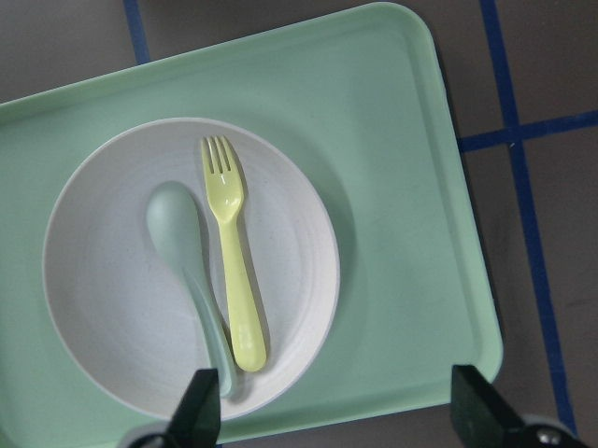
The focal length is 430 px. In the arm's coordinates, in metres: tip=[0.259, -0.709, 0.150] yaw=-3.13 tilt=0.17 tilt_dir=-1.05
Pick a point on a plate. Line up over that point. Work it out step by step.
Plate: at (127, 324)
Spot straight below the gripper: (337, 317)
Error right in the image: about -0.146 m
Error up in the image: about -0.002 m
Image right, in the arm's axes = (cos(yaw), sin(yaw)) = (cos(-3.13), sin(-3.13)) = (-1.000, -0.012)
Image up, in the arm's axes = (-sin(yaw), cos(yaw)) = (0.012, -1.000)
Move = error right * image right + error up * image up = -0.146 * (-1.000, -0.012) + (-0.002) * (0.012, -1.000) = (0.146, 0.004) m
Target = tip + move = (0.259, -0.709) + (0.146, 0.004) = (0.405, -0.705) m
Distance to move = sqrt(0.146^2 + 0.004^2) = 0.146 m
Already lined up (within 0.02 m)? 0.146 >= 0.02, so no
